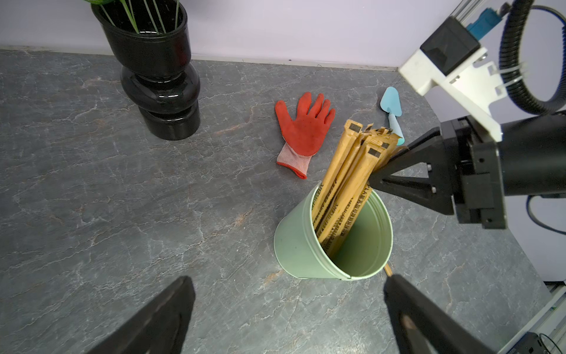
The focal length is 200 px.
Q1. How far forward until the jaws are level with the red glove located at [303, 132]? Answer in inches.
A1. 14.7

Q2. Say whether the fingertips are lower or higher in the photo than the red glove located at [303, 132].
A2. lower

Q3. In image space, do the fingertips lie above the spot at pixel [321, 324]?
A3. yes

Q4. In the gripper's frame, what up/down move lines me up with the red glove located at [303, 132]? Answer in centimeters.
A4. 3.3 down

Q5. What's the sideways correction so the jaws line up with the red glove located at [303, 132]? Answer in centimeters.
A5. 4.1 to the right

